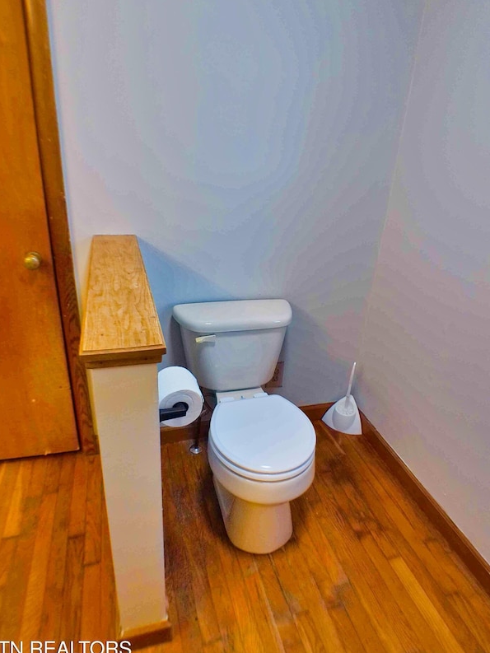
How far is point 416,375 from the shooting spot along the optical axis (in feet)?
5.37

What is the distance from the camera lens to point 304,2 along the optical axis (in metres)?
1.34

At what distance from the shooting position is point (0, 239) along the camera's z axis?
1.37 m

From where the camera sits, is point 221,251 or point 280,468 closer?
point 280,468

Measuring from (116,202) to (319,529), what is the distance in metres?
1.38

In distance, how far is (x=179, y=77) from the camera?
1.34m

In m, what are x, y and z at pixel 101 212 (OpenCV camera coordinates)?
(-0.49, -0.39, 1.43)

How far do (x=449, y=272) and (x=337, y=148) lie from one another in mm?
607

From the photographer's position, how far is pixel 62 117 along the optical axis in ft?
4.22

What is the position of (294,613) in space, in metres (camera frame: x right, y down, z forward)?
(0.15, 0.87, 1.27)

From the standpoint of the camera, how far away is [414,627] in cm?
125

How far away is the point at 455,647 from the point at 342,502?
0.56m

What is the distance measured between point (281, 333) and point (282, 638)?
98 centimetres

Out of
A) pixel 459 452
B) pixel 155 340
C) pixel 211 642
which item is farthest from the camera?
pixel 459 452

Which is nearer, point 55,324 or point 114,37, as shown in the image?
point 114,37

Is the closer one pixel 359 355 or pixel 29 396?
pixel 29 396

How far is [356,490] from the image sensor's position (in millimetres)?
1724

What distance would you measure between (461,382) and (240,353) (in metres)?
0.78

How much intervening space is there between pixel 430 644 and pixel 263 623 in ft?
1.59

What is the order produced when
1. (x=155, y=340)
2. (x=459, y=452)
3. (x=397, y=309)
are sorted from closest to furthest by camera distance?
(x=155, y=340)
(x=459, y=452)
(x=397, y=309)

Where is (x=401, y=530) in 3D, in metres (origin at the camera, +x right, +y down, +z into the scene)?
(0.58, 0.76, 1.56)

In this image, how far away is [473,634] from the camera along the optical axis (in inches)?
48.8

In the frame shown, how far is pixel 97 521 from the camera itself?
1519 millimetres
